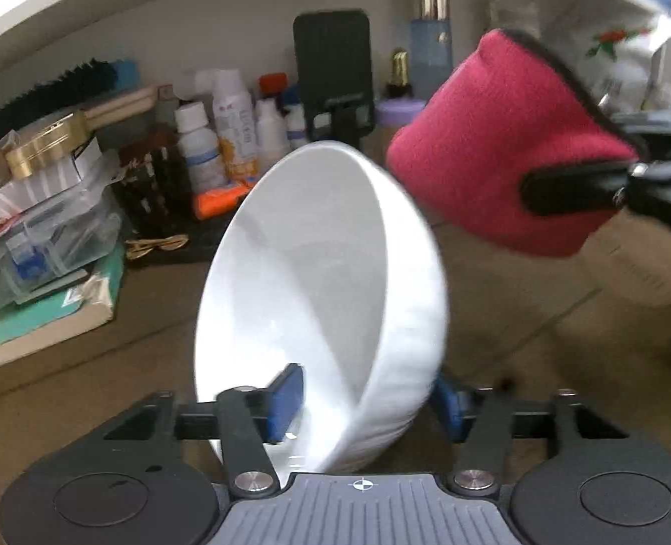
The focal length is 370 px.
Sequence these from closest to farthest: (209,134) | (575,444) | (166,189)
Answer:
(575,444)
(166,189)
(209,134)

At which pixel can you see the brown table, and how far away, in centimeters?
[531,323], 19.2 centimeters

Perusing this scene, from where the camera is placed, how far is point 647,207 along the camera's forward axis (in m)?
0.095

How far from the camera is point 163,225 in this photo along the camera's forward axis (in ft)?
0.943

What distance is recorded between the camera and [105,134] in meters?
0.279

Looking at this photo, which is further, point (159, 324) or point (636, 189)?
point (159, 324)

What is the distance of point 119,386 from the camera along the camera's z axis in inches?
7.35

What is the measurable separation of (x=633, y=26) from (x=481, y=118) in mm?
455

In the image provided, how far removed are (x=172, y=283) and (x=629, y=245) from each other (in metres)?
0.363

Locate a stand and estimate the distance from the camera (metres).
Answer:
(332, 74), 0.274 metres

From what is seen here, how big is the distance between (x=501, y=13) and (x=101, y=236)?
0.508m

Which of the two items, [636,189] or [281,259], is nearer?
[636,189]

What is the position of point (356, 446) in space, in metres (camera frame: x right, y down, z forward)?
(0.005, 0.044, 0.087)

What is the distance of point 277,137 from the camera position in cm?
33.8

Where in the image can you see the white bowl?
[321, 304]

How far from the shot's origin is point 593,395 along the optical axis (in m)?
0.148

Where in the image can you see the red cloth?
(491,143)

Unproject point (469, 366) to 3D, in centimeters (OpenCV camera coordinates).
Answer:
(6.8, 4.8, 17.7)

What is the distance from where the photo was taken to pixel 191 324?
22.4cm

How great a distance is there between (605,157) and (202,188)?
334 millimetres

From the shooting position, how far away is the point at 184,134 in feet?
1.053
